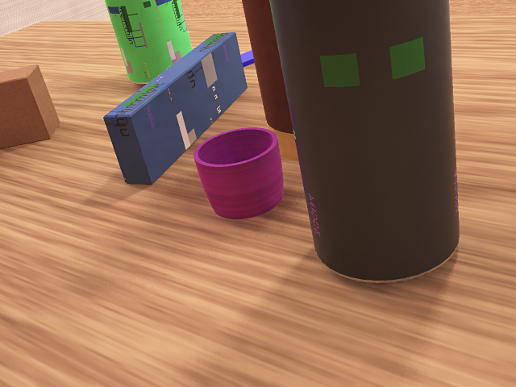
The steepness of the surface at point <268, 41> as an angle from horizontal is 90°.
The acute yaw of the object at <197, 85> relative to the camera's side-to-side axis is 68°.
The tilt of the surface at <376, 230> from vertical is 0°.
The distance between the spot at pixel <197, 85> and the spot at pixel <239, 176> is 12 centimetres.
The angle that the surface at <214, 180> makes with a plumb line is 2°.
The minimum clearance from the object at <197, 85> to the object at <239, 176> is 4 centimetres.
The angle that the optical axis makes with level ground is 29°.
